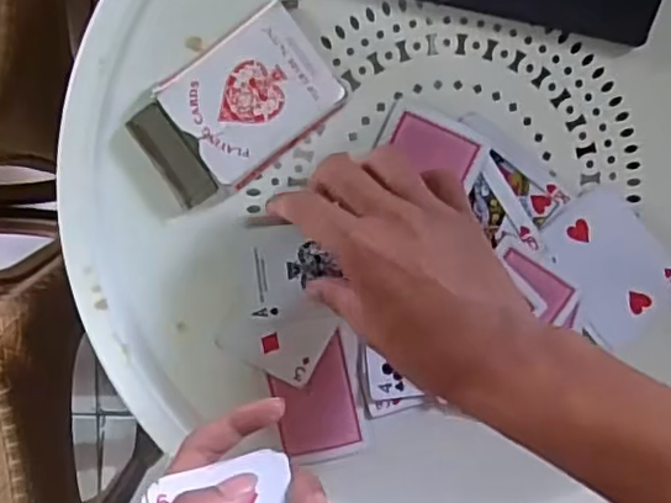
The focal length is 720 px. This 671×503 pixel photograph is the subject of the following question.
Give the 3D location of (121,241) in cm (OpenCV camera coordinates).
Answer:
(-12.7, -0.6, 41.8)

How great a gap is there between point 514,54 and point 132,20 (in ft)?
0.734

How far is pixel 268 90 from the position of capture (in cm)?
40.7

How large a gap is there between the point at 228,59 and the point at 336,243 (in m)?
0.130

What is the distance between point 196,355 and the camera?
17.27 inches

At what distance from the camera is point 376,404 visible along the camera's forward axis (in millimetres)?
453

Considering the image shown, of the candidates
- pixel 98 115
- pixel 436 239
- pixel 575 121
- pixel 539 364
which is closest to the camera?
pixel 539 364

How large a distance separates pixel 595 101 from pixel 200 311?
0.268 m

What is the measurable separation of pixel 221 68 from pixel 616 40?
23.1 centimetres

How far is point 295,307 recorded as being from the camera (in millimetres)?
441

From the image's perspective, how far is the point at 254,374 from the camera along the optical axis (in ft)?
1.450

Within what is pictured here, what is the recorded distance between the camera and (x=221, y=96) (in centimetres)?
40.4

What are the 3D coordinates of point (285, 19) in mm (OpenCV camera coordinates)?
(-29, -130, 406)

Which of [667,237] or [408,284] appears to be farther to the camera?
[667,237]

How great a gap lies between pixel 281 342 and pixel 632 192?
0.231 meters

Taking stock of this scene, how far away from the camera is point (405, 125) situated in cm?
43.8

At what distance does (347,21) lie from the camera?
0.429 m

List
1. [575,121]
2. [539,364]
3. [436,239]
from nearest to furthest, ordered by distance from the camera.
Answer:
1. [539,364]
2. [436,239]
3. [575,121]

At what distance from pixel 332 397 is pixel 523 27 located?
0.816 feet

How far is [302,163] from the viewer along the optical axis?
43.4 centimetres

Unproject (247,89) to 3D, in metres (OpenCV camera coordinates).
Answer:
(-0.050, -0.091, 0.405)

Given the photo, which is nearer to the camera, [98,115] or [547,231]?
[98,115]
